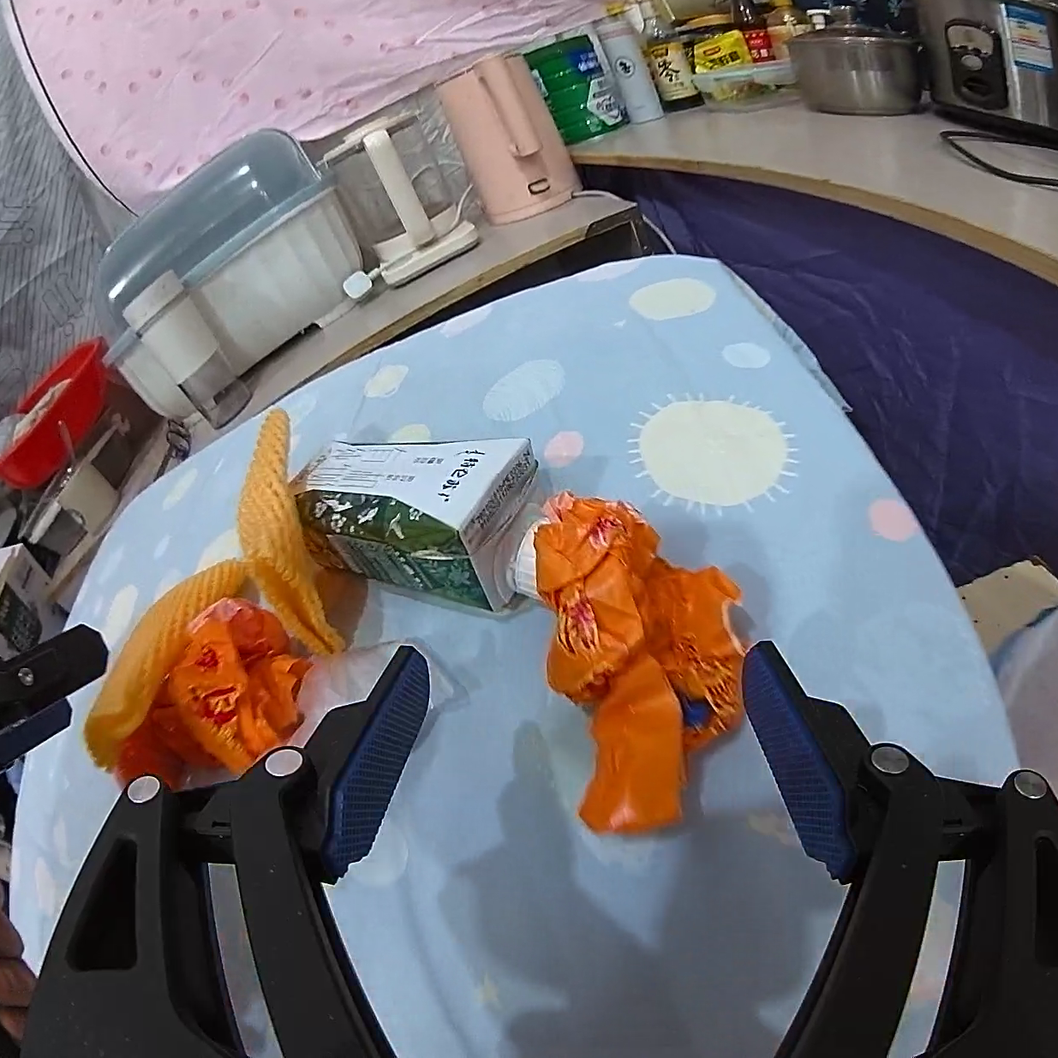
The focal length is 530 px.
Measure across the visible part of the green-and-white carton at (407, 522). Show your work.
Physical span ≈ 5.5 cm
Opposite edges: (396, 587), (422, 443)
Span in pixels = √((422 − 396)² + (587 − 443)²) = 146 px
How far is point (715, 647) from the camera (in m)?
0.140
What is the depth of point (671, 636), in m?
0.142
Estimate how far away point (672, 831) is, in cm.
12.7
